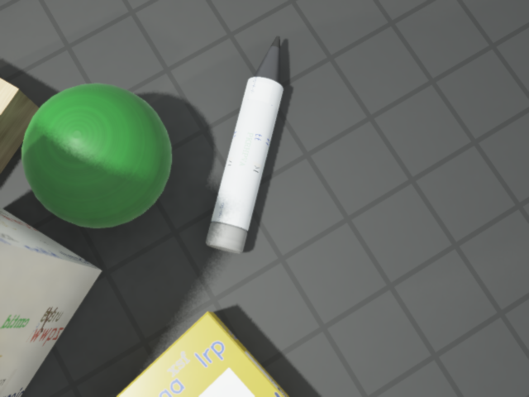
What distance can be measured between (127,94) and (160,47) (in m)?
0.069

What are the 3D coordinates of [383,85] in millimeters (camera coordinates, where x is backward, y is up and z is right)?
(-318, 60, 64)

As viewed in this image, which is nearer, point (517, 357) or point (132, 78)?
point (517, 357)

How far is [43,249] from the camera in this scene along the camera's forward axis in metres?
0.233

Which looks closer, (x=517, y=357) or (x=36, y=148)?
(x=36, y=148)

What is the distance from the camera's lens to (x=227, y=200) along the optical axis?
0.287 m

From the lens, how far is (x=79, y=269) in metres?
0.265

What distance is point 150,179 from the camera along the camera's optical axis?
10.22 inches

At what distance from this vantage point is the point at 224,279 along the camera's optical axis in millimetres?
298

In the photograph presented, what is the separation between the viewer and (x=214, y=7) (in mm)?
327

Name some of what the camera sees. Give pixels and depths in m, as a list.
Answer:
- ball [97, 155]: 0.243 m

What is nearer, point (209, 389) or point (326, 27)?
point (209, 389)

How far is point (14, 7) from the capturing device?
32.7 centimetres

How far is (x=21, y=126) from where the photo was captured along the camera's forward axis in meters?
0.302

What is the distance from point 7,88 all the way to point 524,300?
0.273 m

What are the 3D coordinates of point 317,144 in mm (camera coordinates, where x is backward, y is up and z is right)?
(-311, 28, 28)

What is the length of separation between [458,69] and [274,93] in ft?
0.338

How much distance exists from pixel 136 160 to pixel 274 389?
0.382 ft
